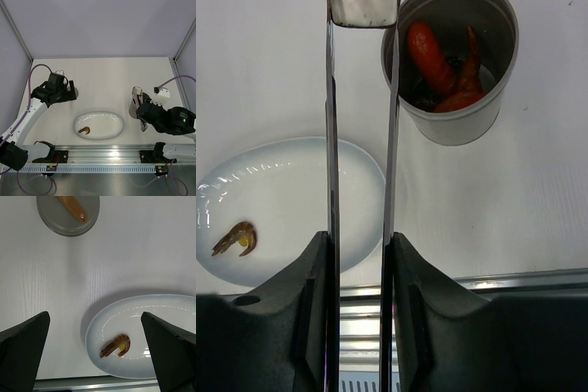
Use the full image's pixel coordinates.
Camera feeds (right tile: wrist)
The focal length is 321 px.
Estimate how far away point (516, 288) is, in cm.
37.0
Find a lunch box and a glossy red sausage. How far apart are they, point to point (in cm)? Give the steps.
Lunch box: at (453, 122), depth ≈ 26.7 cm
Glossy red sausage: at (427, 52), depth ≈ 28.6 cm
Offset across the image ≈ 7.0 cm
Depth offset = 28.6 − 26.7 = 1.9 cm
Straight-line distance = √(offset across the image² + depth offset²) = √(7.0² + 1.9²) = 7.3 cm
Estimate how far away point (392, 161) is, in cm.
39.2
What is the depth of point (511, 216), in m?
0.37
